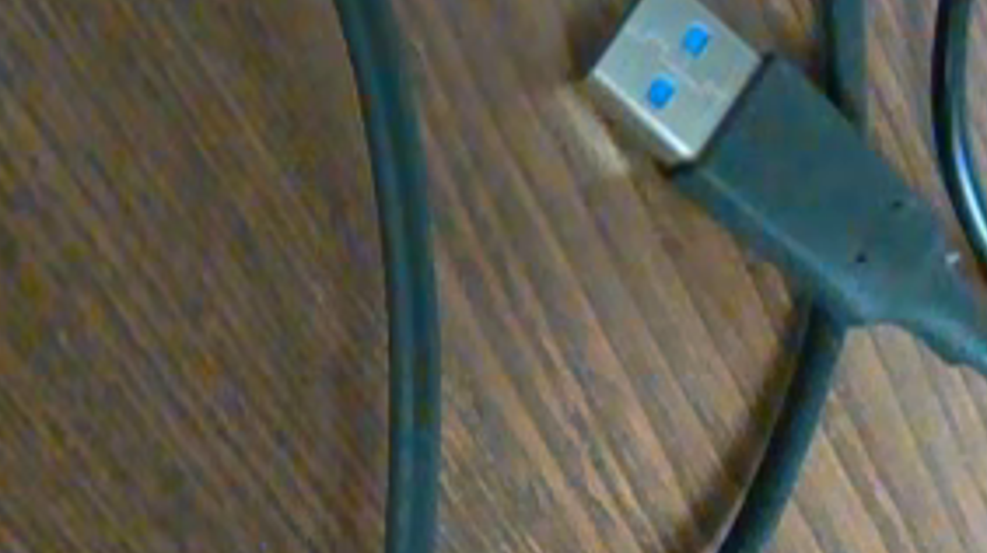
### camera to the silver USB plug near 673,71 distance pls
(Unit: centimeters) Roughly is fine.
Around 10 centimeters.

